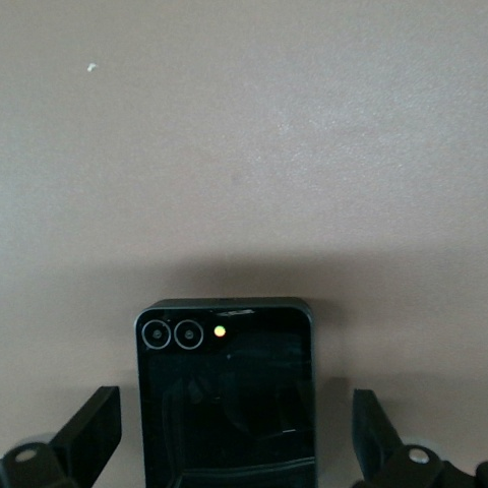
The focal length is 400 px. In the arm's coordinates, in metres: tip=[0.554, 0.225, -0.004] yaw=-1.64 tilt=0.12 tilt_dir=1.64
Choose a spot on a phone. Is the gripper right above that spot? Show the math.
Phone: pixel (226, 363)
Where the gripper would land: (237, 397)
Gap right in the image ~ -0.002 m
Gap up in the image ~ 0.019 m
Image right, in the arm's axes = (cos(yaw), sin(yaw)) = (cos(-1.64), sin(-1.64)) = (-0.069, -0.998)
Image up, in the arm's axes = (-sin(yaw), cos(yaw)) = (0.998, -0.069)
Move = gap right * image right + gap up * image up = -0.002 * (-0.069, -0.998) + 0.019 * (0.998, -0.069) = (0.019, 0.001) m
Target = tip + move = (0.554, 0.225) + (0.019, 0.001) = (0.573, 0.226) m
Distance to move = sqrt(0.019**2 + 0.001**2) = 0.019 m
Lined up (within 0.02 m)? 0.019 < 0.02, so yes
